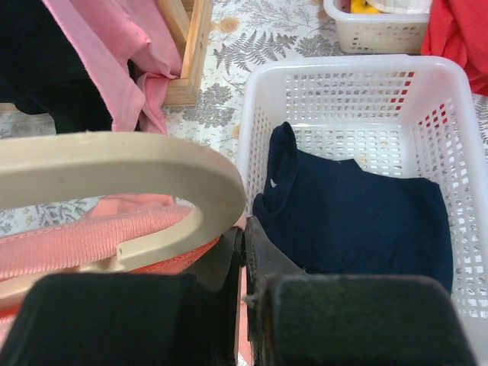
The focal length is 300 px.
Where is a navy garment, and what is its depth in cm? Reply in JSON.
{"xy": [338, 217], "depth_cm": 38.9}
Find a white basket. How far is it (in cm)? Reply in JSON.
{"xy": [395, 113], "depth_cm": 43.8}
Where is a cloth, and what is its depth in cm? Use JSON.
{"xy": [454, 37], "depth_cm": 38.2}
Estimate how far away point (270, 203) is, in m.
0.357
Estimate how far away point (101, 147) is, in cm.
6.7
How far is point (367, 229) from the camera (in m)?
0.376
